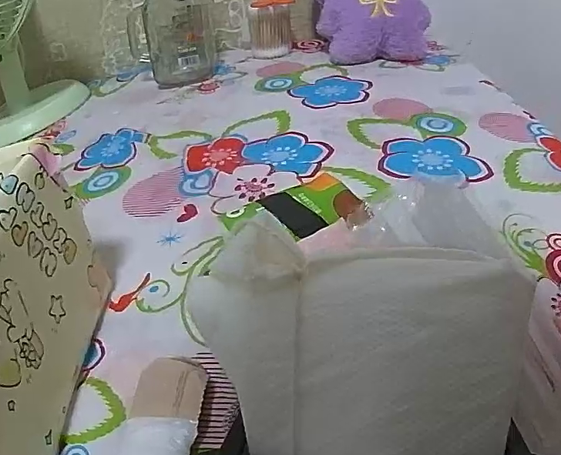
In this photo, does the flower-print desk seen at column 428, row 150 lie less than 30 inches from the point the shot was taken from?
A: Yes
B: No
A
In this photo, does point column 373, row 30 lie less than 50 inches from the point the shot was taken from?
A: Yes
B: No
A
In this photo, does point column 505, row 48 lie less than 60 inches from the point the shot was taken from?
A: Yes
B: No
A
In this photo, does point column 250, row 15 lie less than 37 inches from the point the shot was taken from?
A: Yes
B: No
A
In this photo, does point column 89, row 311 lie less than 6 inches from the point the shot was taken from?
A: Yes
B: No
B
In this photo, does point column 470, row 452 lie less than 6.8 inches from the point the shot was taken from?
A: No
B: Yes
B
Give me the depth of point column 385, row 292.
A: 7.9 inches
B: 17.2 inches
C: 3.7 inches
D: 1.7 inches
C
